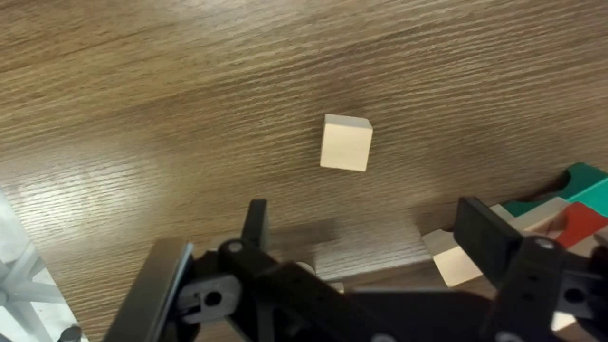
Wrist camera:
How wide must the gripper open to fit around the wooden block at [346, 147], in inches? Somewhere near 1.2 inches.
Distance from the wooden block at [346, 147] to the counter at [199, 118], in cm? Approximately 11.2 centimeters.
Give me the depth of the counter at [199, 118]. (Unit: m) The depth is 0.257 meters.
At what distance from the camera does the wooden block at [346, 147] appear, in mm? About 225 millimeters.
